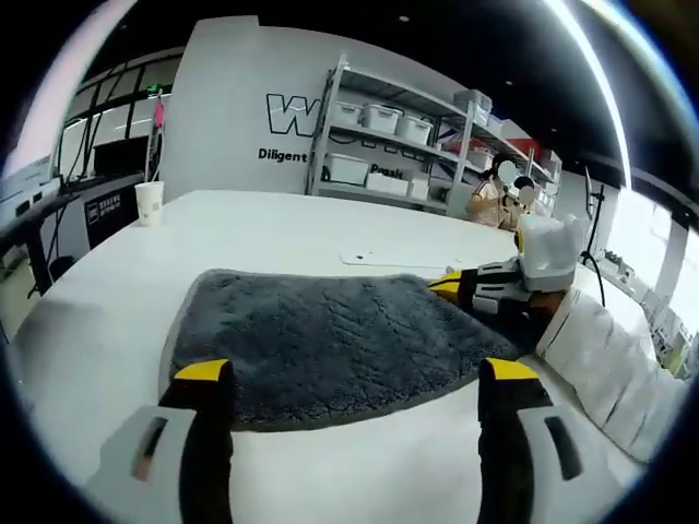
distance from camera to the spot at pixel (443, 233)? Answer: about 69.2 cm
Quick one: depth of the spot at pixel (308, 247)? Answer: about 37.3 cm
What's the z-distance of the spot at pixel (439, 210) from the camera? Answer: about 274.6 cm
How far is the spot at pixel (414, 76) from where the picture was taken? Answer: about 217.3 cm
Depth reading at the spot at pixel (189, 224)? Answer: about 37.6 cm
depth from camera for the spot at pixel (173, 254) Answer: about 25.6 cm
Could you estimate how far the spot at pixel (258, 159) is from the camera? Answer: about 214.5 cm
